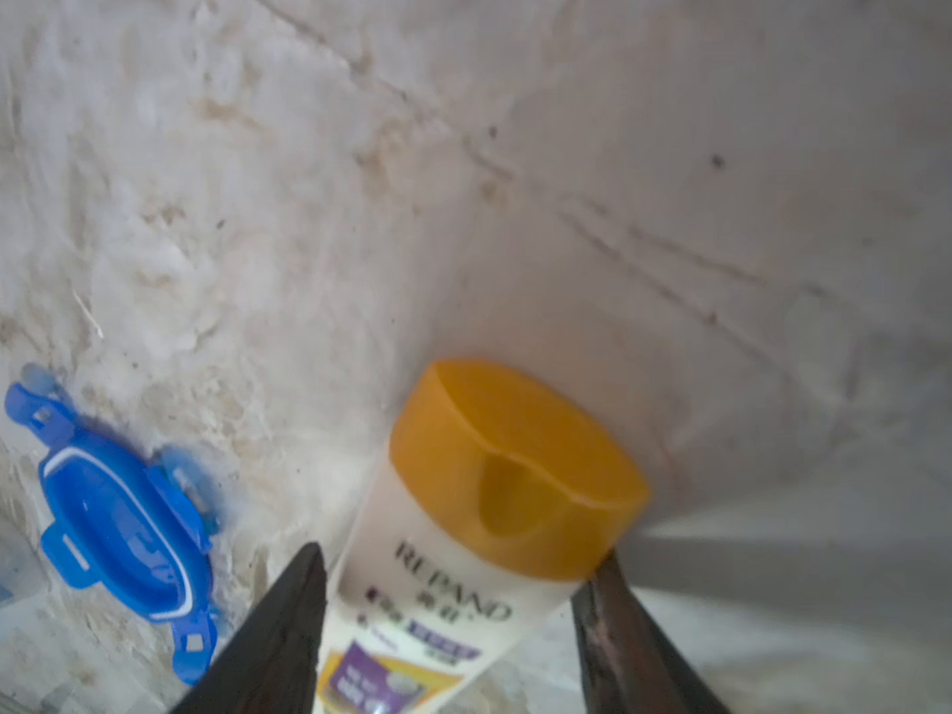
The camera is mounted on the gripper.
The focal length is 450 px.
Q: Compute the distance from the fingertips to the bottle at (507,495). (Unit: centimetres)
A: 3.6
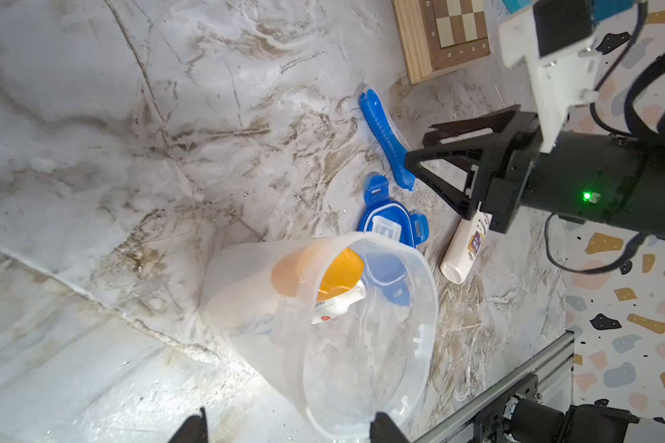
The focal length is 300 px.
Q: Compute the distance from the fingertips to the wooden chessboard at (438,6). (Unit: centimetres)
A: 39.0
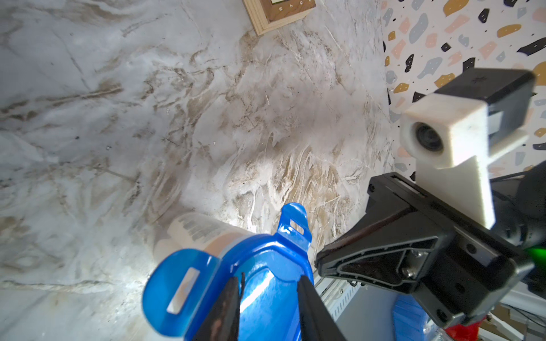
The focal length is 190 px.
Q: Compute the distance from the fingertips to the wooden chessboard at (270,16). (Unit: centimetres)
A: 29.7
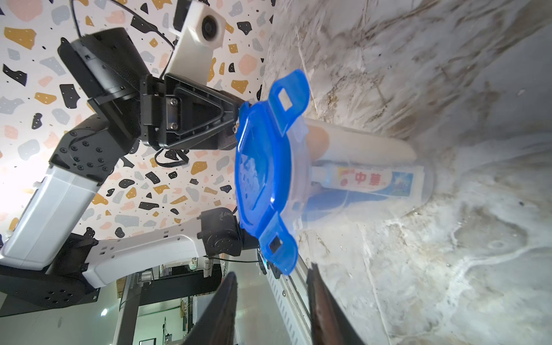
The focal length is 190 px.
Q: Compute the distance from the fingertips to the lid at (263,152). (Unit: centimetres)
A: 6.2
